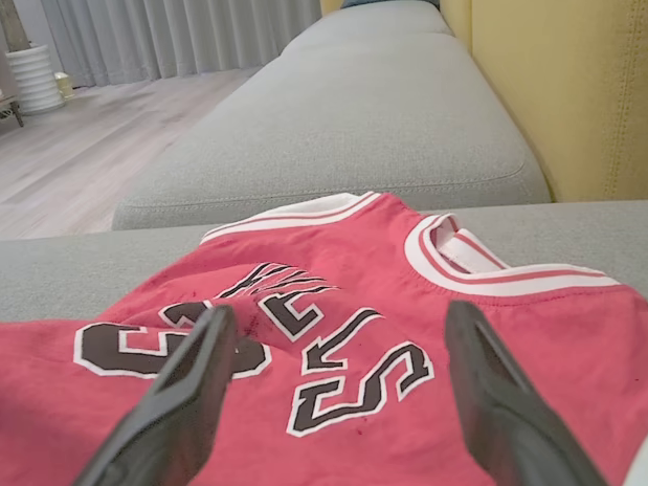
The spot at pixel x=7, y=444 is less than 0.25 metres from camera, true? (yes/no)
Yes.
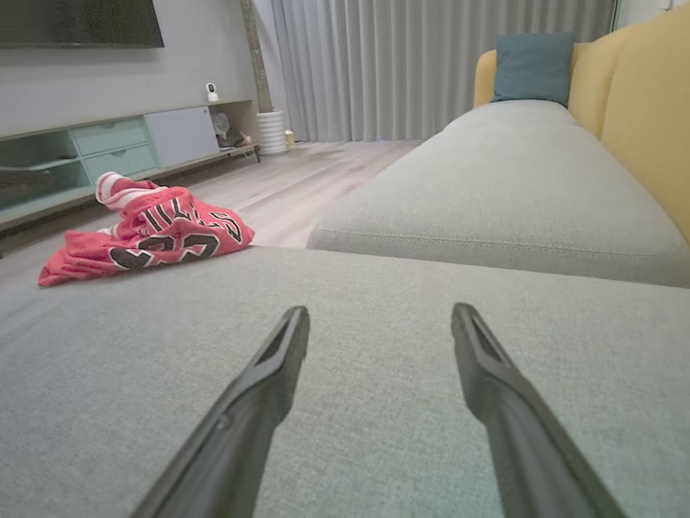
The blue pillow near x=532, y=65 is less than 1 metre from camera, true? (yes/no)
No.
